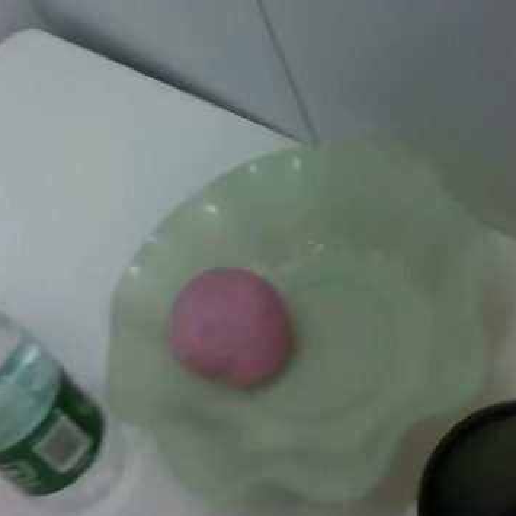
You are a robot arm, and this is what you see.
- For a narrow frame that holds only half the photo, left or right, which half should go in so the part of the fruit plate at (375, 258) is excluded?
= left
- Two boxes are each made to snugly fit one item, the fruit plate at (375, 258) or the round pink peach. Which box is made for the fruit plate at (375, 258), the smaller box or the bigger box?
= the bigger box
